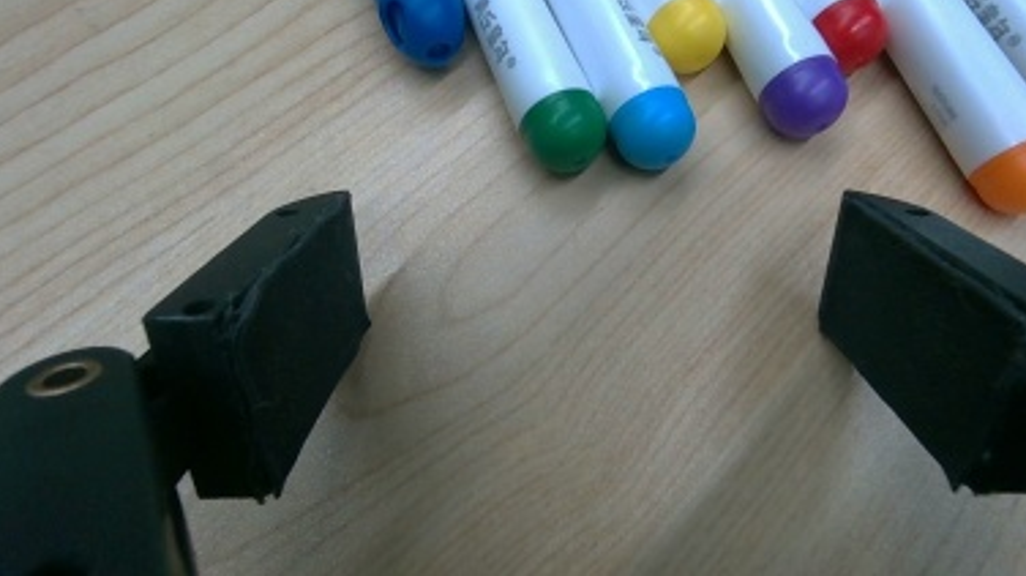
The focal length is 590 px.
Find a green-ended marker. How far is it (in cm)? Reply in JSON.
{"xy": [555, 107], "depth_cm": 10.2}
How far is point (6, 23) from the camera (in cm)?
12.7
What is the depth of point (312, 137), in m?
0.115
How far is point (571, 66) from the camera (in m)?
0.106
